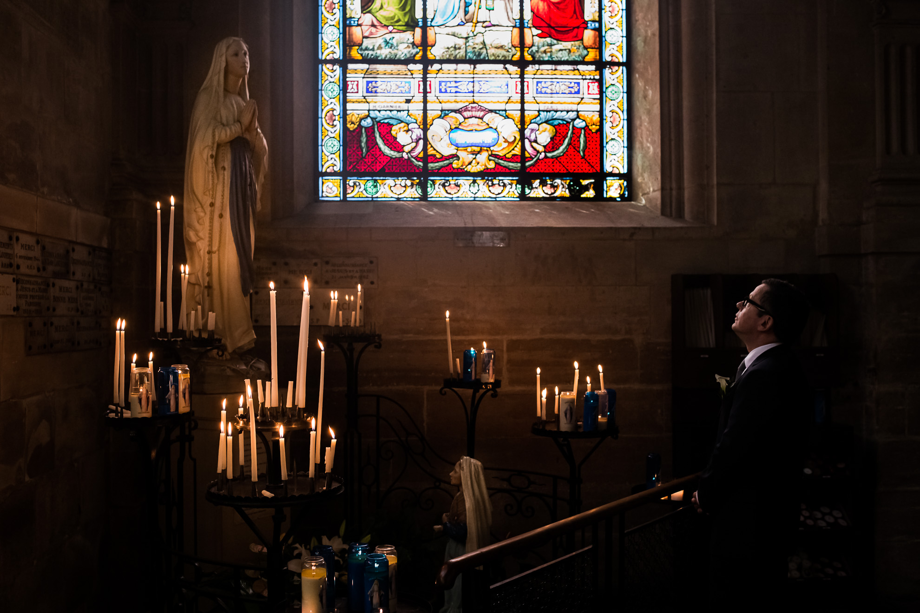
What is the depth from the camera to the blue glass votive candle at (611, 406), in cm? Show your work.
Edges: (610, 388), (612, 427)
Real size parallel to the image plane ≈ 20.3 cm
Apparent size = √((612 − 610)² + (427 − 388)²) = 39 px
Focal length ≈ 750 px
Depth = focal length × real size / apparent size = 750 × 20.3 / 39 = 390.4 cm
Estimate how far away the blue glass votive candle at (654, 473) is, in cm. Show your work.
Edges: (653, 452), (652, 487)
Real size parallel to the image plane ≈ 16.8 cm
Apparent size = √((653 − 652)² + (487 − 452)²) = 35 px
Depth = focal length × real size / apparent size = 750 × 16.8 / 35 = 360.0 cm
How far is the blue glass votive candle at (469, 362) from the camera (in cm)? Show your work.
Edges: (469, 349), (469, 381)
Real size parallel to the image plane ≈ 18.4 cm
Apparent size = 381 − 349 = 32 px
Depth = focal length × real size / apparent size = 750 × 18.4 / 32 = 431.2 cm
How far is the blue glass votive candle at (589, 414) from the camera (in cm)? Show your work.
Edges: (591, 391), (590, 431)
Real size parallel to the image plane ≈ 20.4 cm
Apparent size = √((591 − 590)² + (431 − 391)²) = 40 px
Depth = focal length × real size / apparent size = 750 × 20.4 / 40 = 382.5 cm
